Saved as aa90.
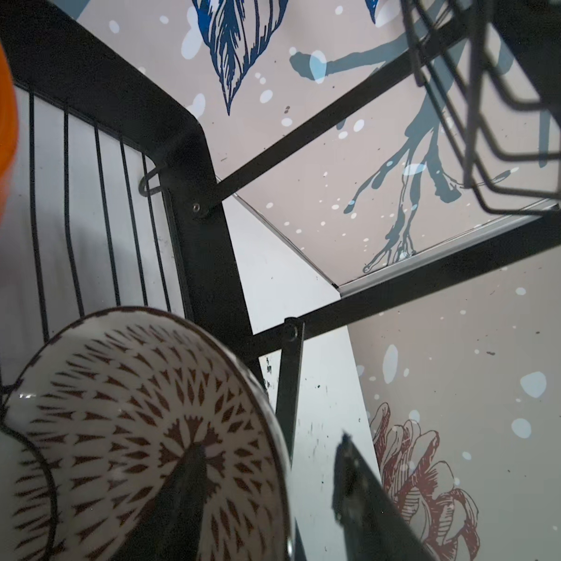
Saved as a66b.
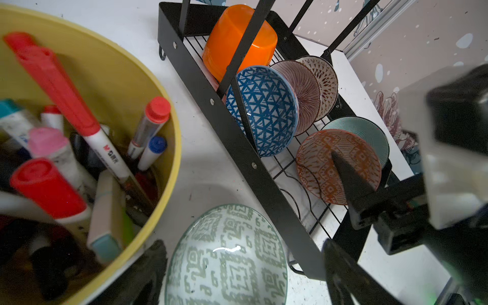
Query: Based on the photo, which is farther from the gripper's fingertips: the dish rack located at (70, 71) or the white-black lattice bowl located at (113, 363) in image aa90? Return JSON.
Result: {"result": "dish rack"}
